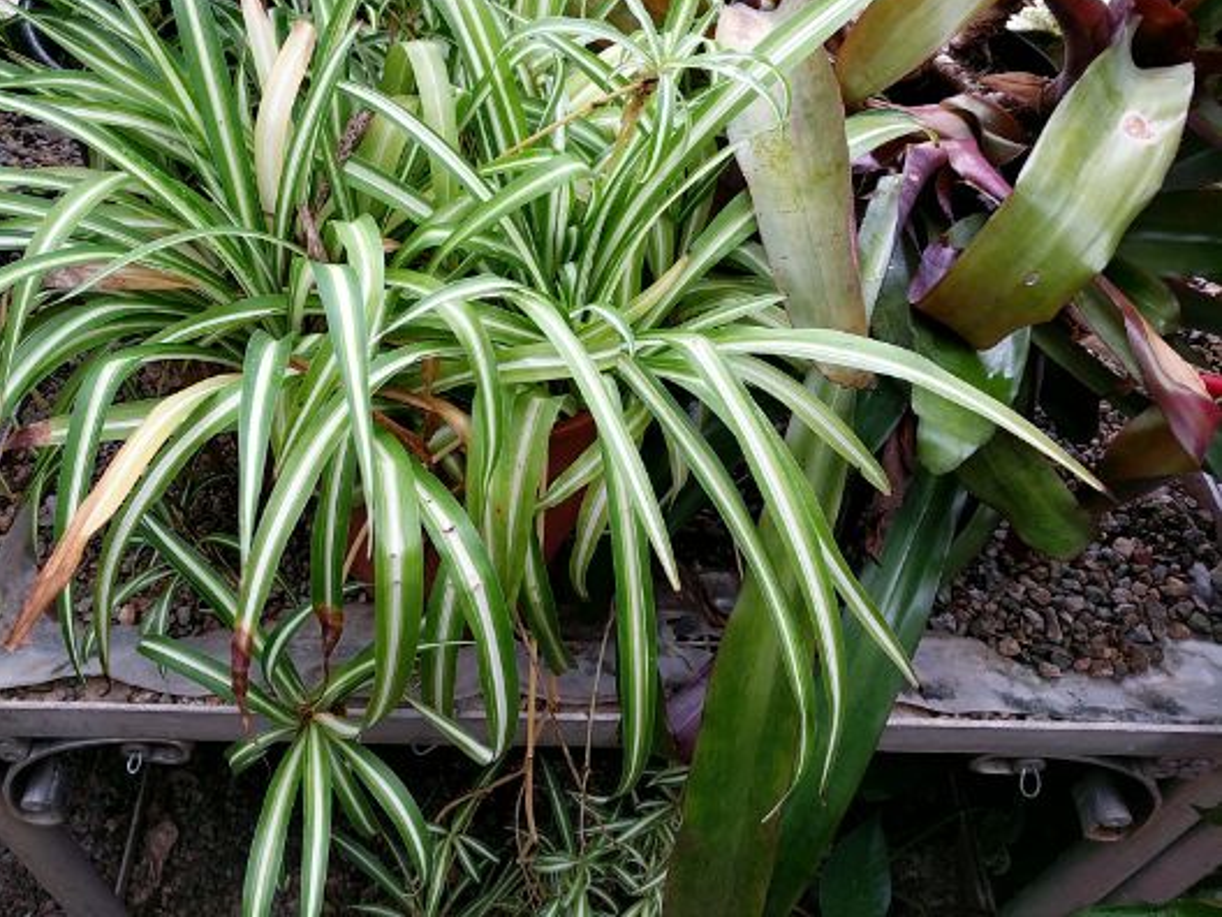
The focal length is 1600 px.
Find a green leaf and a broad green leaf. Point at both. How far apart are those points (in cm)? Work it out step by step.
Green leaf: at (799, 184), depth ≈ 76.5 cm
Broad green leaf: at (871, 675), depth ≈ 80.4 cm
Offset in the image plane ≈ 24.7 cm
Depth offset = 80.4 − 76.5 = 3.9 cm
Straight-line distance = √(offset in the image plane² + depth offset²) = √(24.7² + 3.9²) = 25.0 cm
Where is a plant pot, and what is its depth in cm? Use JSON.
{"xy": [554, 517], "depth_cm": 83.8}
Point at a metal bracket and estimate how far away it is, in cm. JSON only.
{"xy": [52, 781], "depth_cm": 95.3}
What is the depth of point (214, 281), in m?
0.802
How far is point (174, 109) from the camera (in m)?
0.816
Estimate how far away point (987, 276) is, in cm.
76.9
